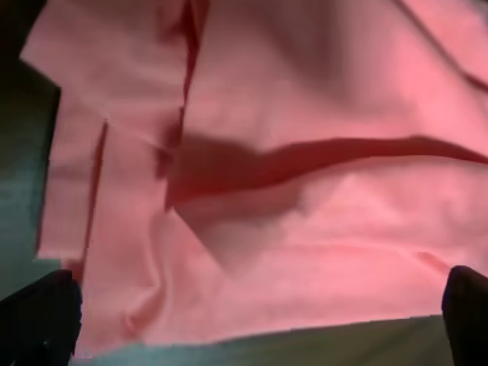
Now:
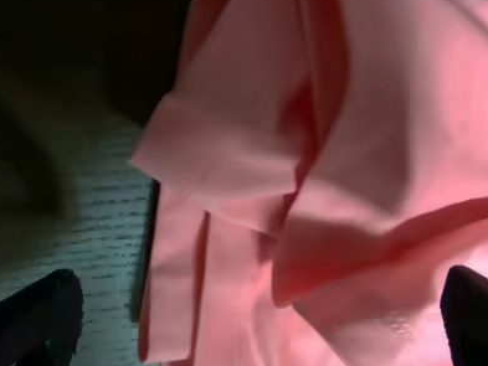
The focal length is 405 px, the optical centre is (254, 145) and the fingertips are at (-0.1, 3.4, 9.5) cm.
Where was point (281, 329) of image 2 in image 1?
[177, 246]
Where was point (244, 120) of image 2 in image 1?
[125, 26]
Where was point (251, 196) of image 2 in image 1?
[143, 106]
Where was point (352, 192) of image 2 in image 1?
[233, 112]
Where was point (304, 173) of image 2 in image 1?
[188, 86]
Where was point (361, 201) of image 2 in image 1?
[243, 122]
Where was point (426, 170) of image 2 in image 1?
[304, 101]
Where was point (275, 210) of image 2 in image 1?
[171, 126]
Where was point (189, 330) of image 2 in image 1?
[83, 233]
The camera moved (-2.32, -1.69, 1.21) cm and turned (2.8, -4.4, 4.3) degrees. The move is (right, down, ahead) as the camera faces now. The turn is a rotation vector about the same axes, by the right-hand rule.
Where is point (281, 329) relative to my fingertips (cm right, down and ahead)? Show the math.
In image 1: (177, 246)
Lens distortion: small
Corrected for the turn = (177, 246) rotated by (-2.8, 4.4, -4.3) degrees = (216, 270)
Parallax in x = 216 - 281 = -65 px
Pixels from centre = 216 - 254 = -38 px
Depth = (focal length * move right - pixels from centre * move ahead) / parallax = (405 * (-2.32) - (-38) * 1.21) / (-65) = (-939.6 - (-45.98)) / (-65) = -893.62 / (-65) = 13.7 cm
Right of the camera = (x - centre x) * depth / focal length = (281 - 254) * 13.7 / 405 = 0.9 cm
Down from the camera = (y - centre y) * depth / focal length = (329 - 145) * 13.7 / 405 = 6.2 cm
From the fingertips = (right, down, depth) - fingertips = (0.9, 6.2, 13.7) - (-0.1, 3.4, 9.5) = (1.0, 2.8, 4.2) cm
If I closed now, would that point be between the fingertips? no
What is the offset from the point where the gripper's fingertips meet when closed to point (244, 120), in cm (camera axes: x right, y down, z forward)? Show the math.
In image 1: (125, 26)
Lens distortion: small
Corrected for the turn = (125, 26) rotated by (-2.8, 4.4, -4.3) degrees = (152, 58)
Parallax in x = 152 - 244 = -92 px
Pixels from centre = 152 - 254 = -102 px
Depth = (focal length * move right - pixels from centre * move ahead) / parallax = (405 * (-2.32) - (-102) * 1.21) / (-92) = (-939.6 - (-123.42)) / (-92) = -816.18 / (-92) = 8.9 cm
Right of the camera = (x - centre x) * depth / focal length = (244 - 254) * 8.9 / 405 = -0.2 cm
Down from the camera = (y - centre y) * depth / focal length = (120 - 145) * 8.9 / 405 = -0.5 cm
From the fingertips = (right, down, depth) - fingertips = (-0.2, -0.5, 8.9) - (-0.1, 3.4, 9.5) = (-0.1, -3.9, -0.6) cm
If I closed now, would that point be between the fingertips? no
